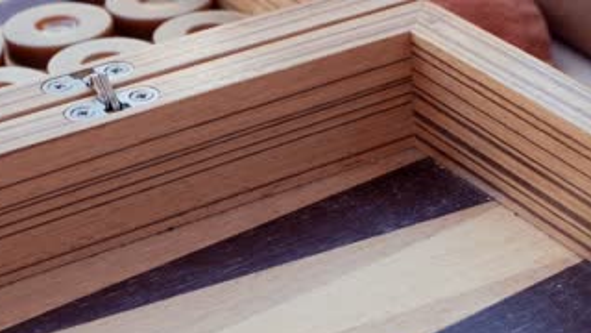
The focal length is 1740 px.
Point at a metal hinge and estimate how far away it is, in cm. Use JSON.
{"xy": [100, 89], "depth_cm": 42.0}
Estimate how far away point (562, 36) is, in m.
0.502
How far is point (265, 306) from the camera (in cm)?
40.9
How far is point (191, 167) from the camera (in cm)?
42.7
